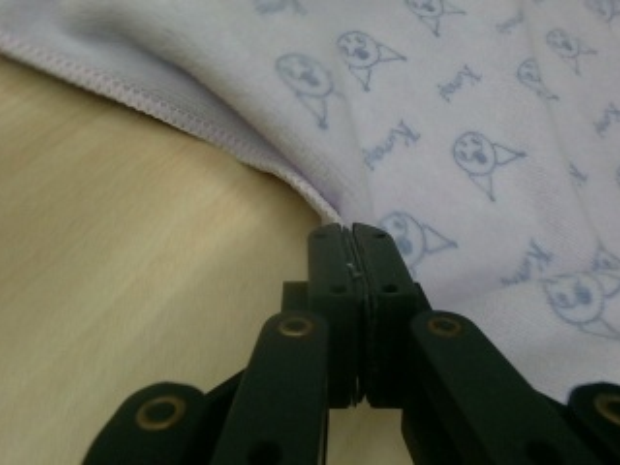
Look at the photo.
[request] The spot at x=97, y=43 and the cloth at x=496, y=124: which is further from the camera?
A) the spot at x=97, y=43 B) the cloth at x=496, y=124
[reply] B
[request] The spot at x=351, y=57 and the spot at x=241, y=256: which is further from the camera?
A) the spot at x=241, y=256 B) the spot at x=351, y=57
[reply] B
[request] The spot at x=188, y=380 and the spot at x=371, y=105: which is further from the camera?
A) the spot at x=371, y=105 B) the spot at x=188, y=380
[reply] A
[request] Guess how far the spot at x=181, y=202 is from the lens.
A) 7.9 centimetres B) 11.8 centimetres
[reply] B
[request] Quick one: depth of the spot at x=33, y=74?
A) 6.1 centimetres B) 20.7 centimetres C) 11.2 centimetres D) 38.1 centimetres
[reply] C
